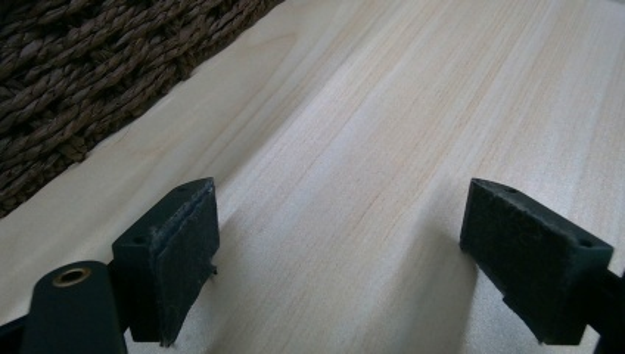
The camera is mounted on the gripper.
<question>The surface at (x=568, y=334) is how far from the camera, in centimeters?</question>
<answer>About 6.4 centimeters.</answer>
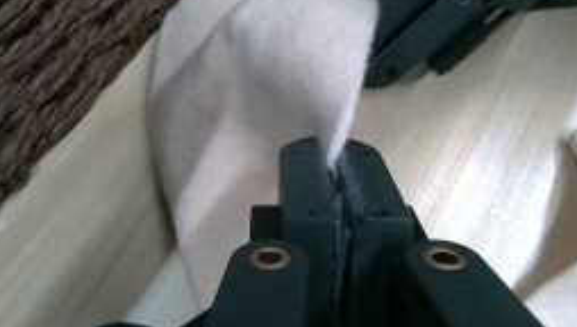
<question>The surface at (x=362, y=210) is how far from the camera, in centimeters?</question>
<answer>About 7.9 centimeters.</answer>
